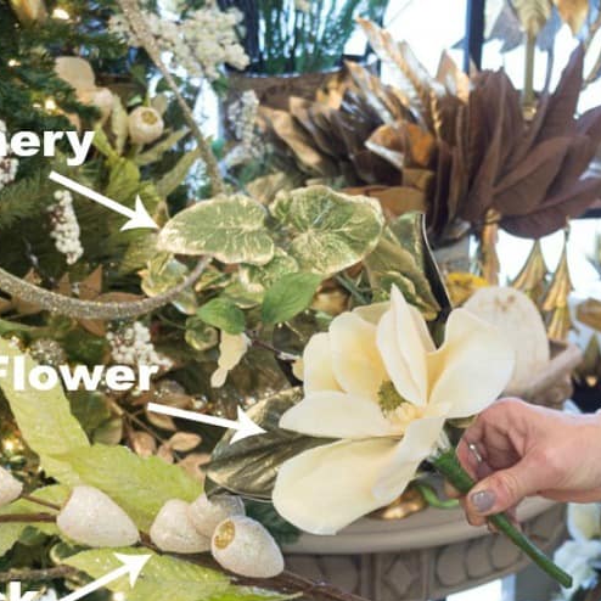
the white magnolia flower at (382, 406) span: 0.6 feet
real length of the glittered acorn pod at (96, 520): 0.2 feet
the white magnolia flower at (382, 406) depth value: 4.1 feet
